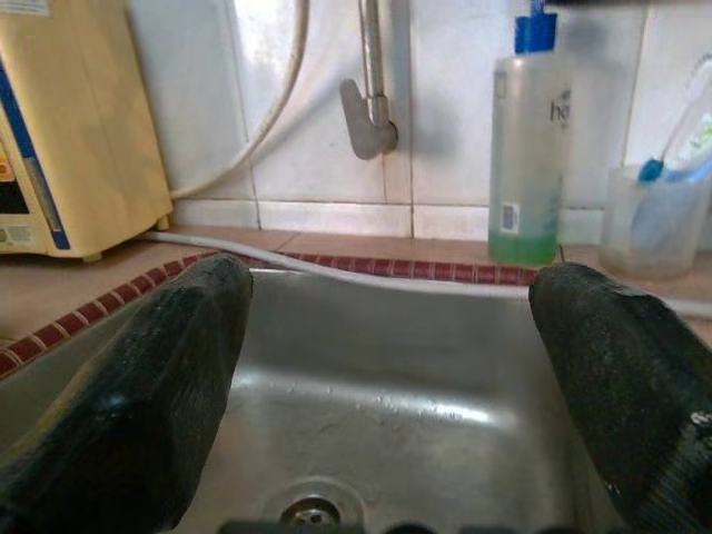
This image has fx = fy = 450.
The range from the camera to the spot at x=170, y=349 is 63mm.
The camera is separated from the spot at x=461, y=227 by 465mm.
The range from the camera to the spot at x=86, y=319 is 377mm.
Measured from the camera, the spot at x=254, y=374 sits behind the spot at x=384, y=480 by 108mm.
The real-world distance between the spot at x=433, y=51 and the spot at x=254, y=374 is approximately 384mm.
